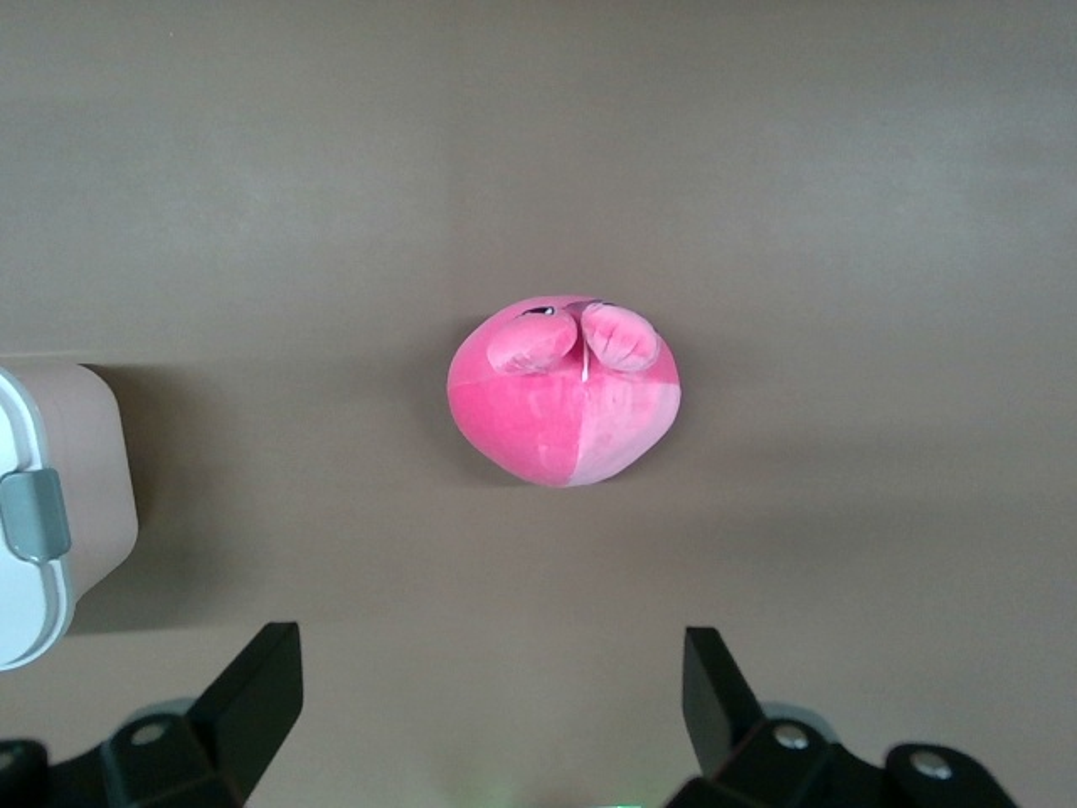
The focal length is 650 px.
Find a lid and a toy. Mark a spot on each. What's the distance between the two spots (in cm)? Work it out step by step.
Lid: at (36, 537), depth ≈ 46.4 cm
Toy: at (562, 382), depth ≈ 43.6 cm
Gap in the image plane ≈ 39.4 cm
Depth gap = 46.4 − 43.6 = 2.8 cm
Distance = √(gap in the image plane² + depth gap²) = √(39.4² + 2.8²) = 39.5 cm
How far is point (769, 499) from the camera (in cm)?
61.5
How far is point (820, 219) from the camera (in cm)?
57.4
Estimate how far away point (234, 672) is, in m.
0.127
